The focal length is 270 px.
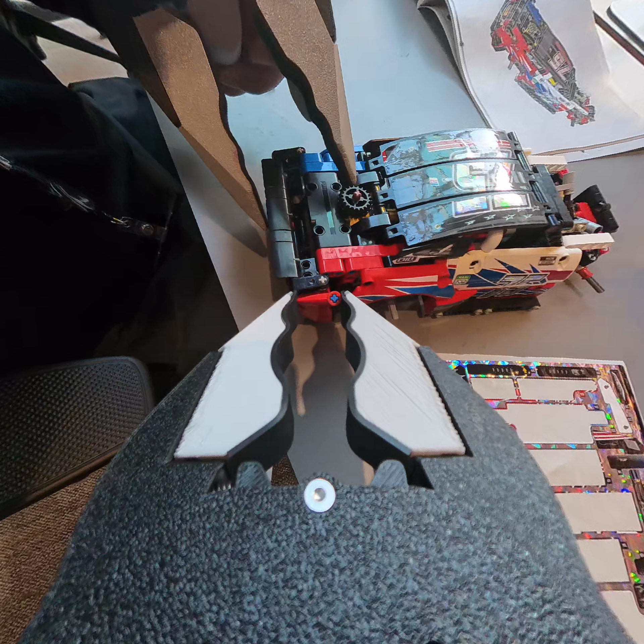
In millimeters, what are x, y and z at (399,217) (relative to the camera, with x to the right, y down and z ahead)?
(45, -61, 158)

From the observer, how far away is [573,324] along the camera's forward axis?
21.5 centimetres

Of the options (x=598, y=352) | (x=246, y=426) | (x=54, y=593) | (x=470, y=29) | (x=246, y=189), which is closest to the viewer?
(x=54, y=593)

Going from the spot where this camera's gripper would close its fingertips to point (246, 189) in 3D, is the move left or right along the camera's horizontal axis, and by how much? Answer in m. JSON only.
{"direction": "left", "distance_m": 0.042}

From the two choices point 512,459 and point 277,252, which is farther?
point 277,252

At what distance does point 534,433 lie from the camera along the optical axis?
0.184 m

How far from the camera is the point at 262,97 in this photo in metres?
0.266

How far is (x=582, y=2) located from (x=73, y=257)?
622mm

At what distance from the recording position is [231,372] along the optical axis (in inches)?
3.34

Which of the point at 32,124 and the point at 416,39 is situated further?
the point at 416,39

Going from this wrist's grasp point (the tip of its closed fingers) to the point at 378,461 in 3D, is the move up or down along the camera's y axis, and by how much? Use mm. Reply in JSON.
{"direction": "down", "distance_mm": 51}

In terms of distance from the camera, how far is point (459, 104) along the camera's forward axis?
0.946 feet

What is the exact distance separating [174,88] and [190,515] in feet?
0.570

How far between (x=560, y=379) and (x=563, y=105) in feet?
1.038

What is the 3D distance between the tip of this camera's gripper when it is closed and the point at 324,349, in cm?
5.1

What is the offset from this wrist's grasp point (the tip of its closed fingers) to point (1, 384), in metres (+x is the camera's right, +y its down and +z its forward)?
(-0.217, 0.056, 0.030)

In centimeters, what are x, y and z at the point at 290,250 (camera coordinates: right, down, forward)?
(-1.8, -4.2, 15.8)

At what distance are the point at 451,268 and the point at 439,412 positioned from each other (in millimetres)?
122

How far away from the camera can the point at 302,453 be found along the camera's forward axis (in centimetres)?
16.9

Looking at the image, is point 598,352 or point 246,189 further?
point 598,352

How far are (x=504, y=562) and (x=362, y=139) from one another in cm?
30.5

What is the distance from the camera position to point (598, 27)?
0.365 m

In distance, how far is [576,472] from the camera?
178 mm

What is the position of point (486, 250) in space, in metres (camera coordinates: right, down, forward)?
(0.103, -0.045, 0.168)

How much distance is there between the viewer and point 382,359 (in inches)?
3.57

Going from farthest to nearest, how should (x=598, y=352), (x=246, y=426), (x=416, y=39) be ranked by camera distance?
(x=416, y=39), (x=598, y=352), (x=246, y=426)

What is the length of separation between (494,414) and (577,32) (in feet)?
1.680
